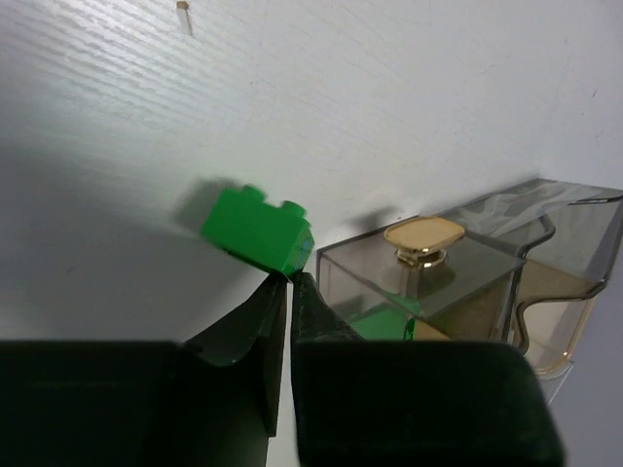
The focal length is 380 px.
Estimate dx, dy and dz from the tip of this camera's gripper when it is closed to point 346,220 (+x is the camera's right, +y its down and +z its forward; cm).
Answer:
(2.7, -2.5, 4.8)

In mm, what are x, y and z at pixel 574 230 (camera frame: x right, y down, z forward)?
(220, -6, 307)

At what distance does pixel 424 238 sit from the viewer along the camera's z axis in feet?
0.57

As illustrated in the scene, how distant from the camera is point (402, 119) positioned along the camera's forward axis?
7.62 inches

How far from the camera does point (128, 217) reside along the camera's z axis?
0.433 ft

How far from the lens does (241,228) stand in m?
0.14

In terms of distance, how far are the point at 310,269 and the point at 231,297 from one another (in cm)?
4.4

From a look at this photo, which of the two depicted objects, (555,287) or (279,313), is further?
(555,287)

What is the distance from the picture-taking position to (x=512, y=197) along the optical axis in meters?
0.27

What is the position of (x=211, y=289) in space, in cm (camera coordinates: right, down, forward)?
(-4.0, 2.2, 16.4)

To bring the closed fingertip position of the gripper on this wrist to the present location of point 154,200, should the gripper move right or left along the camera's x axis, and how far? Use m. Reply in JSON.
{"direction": "left", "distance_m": 0.048}

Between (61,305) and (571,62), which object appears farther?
(571,62)

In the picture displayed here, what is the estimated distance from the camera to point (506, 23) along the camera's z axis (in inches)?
8.43

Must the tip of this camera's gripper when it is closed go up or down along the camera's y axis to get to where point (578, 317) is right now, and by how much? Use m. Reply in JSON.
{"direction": "down", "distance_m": 0.052}

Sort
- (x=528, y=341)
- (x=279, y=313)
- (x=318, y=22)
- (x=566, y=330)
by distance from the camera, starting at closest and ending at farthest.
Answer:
(x=279, y=313) < (x=318, y=22) < (x=528, y=341) < (x=566, y=330)

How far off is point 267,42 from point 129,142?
0.198 feet

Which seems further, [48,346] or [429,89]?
[429,89]

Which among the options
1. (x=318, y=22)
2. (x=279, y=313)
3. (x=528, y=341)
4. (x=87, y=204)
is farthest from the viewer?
(x=528, y=341)

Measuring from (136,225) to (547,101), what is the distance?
29.1 centimetres

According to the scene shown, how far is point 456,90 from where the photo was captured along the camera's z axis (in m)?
0.21

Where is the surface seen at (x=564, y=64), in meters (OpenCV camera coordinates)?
(0.185, -0.123, 0.269)

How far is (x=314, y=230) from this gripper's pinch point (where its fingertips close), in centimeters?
4.4

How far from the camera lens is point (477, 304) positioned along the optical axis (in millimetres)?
214

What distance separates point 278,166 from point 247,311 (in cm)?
7.8

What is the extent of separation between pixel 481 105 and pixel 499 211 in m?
0.07

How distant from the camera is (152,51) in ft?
0.39

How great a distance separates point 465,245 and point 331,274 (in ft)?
0.24
